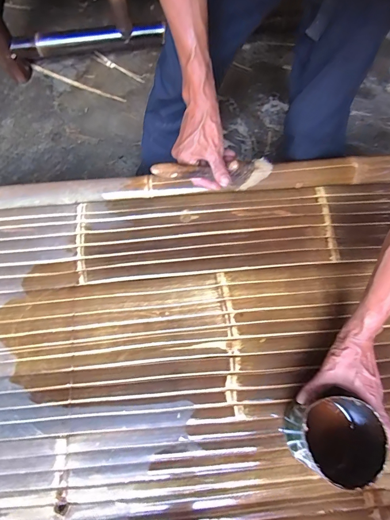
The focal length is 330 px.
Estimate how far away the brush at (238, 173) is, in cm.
50.0
